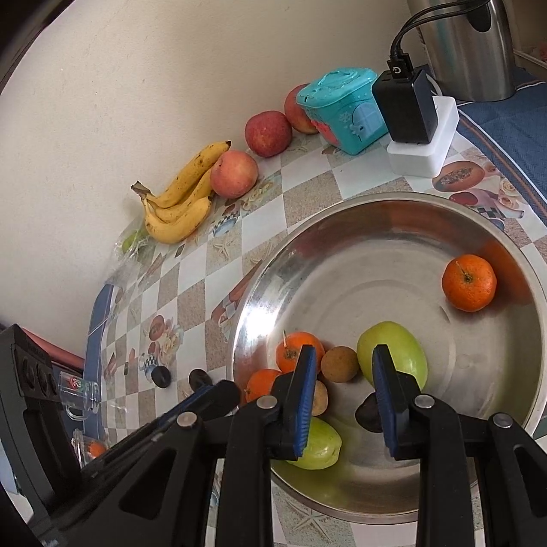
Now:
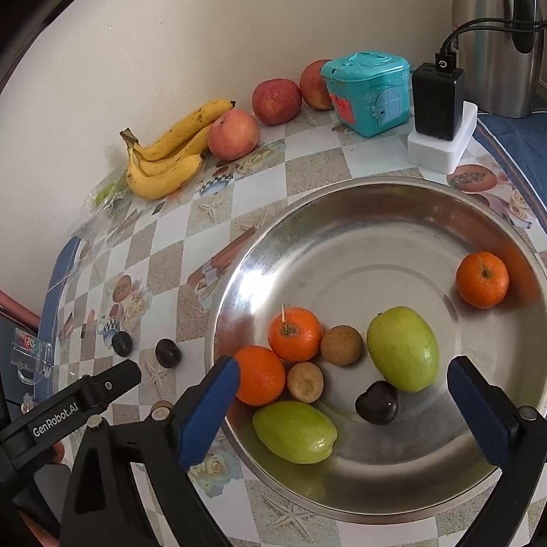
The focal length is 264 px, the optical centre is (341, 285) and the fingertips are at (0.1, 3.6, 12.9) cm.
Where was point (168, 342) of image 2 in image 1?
[199, 372]
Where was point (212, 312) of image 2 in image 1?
[230, 344]
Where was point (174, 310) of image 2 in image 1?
[203, 343]
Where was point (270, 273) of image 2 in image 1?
[276, 302]
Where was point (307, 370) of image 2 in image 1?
[312, 387]
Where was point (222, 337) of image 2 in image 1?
[240, 364]
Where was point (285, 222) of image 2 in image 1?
[282, 255]
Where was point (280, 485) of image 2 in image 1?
[295, 491]
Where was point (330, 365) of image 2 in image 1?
[333, 381]
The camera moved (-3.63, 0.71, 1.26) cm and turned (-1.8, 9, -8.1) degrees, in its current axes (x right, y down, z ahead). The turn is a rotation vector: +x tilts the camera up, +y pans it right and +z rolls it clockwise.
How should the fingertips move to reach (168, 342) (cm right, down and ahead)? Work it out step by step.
Same point in image 1: (199, 372)
Lens distortion: too large to triangulate
Estimated depth ≈ 19.6 cm
Right of the camera ≈ -15.6 cm
Down from the camera ≈ 5.2 cm
From the fingertips = (right, down, depth) − fingertips = (-15.6, 5.2, 19.6) − (0.1, 3.6, 12.9) = (-15.7, 1.6, 6.7) cm
Between the fingers? no
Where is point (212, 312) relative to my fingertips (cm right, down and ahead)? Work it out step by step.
Same point in image 1: (230, 344)
Lens distortion: large, but it mostly cancels out here
With the camera's turn undone = (230, 344) rotated by (1.8, -9, 8.1) degrees = (171, 320)
Disparity in x = 171 − 212 = -41 px
Pixels from centre = 171 − 341 = -170 px
Depth = (focal length × move right − pixels from centre × move ahead) / disparity = (264 × (-3.63) − (-170) × 1.26) / (-41) = (-958.32 − (-214.2)) / (-41) = -744.12 / (-41) = 18.1 cm
Right of the camera ≈ -9.8 cm
Down from the camera ≈ 2.1 cm
From the fingertips = (right, down, depth) − fingertips = (-9.8, 2.1, 18.1) − (0.1, 3.6, 12.9) = (-9.9, -1.5, 5.2) cm
Between the fingers? no
